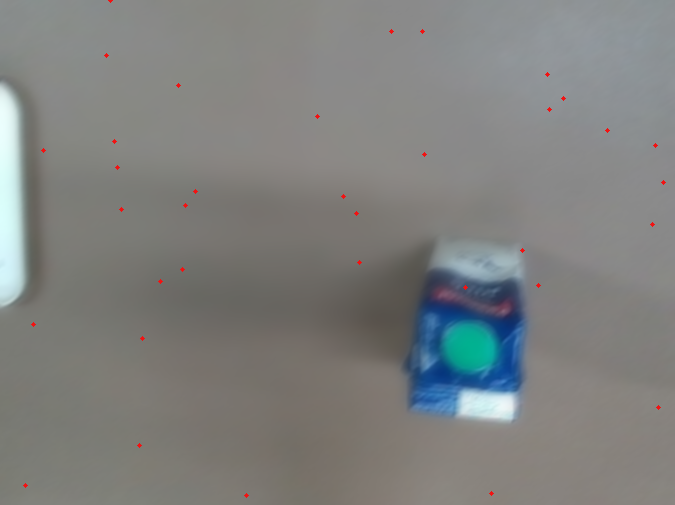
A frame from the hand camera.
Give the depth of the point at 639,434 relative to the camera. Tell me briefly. Estimated at 615 mm.
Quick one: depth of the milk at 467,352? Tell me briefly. 420 mm from the camera.
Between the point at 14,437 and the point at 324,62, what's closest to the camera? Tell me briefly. Closer: the point at 324,62
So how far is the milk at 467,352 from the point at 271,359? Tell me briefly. Approximately 293 mm.
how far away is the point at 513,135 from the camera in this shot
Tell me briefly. Roughly 583 mm.
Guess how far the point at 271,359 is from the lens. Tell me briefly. 671 mm from the camera.
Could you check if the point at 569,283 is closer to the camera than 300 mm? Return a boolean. False
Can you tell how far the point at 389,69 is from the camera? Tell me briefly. I'd say 593 mm.
